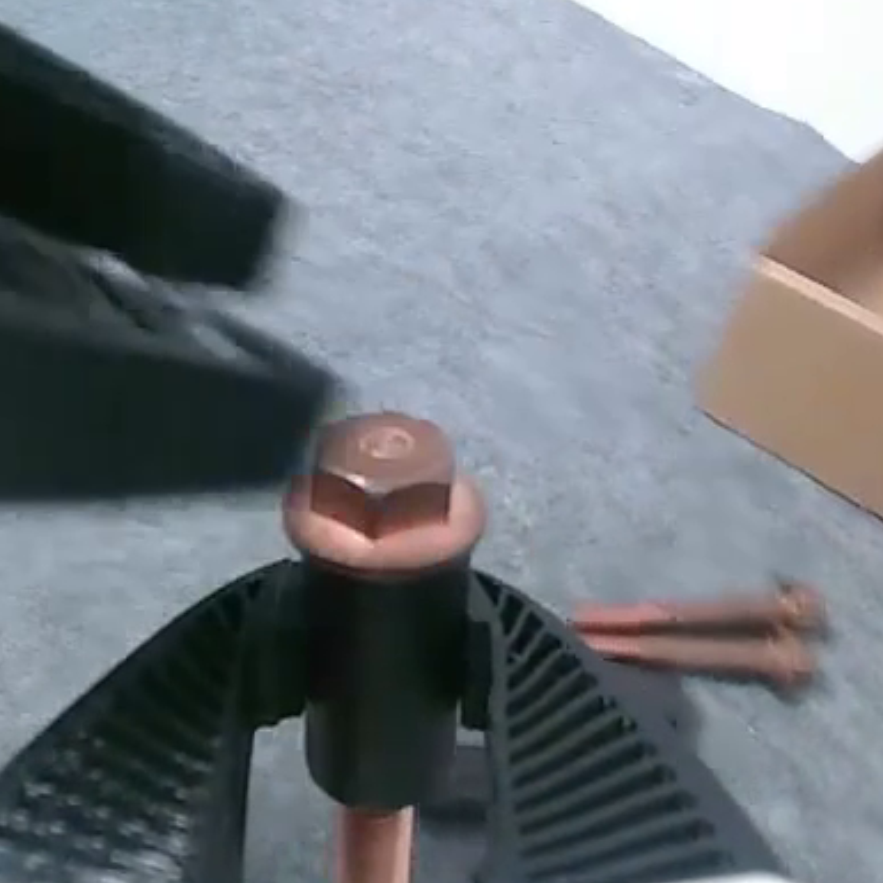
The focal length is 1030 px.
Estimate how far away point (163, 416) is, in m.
0.105
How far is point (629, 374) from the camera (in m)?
0.391
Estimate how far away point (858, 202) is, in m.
0.419
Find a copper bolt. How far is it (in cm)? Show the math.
Position in the image: (794, 608)
Opposite edges: (578, 608), (824, 605)
Size in the image = sqrt((824 - 578)^2 + (608 - 605)^2) = 246 px
Actual size ≈ 7.2 cm
Depth = focal length * actual size / size in the image = 1030 * 7.2 / 246 = 30.1 cm
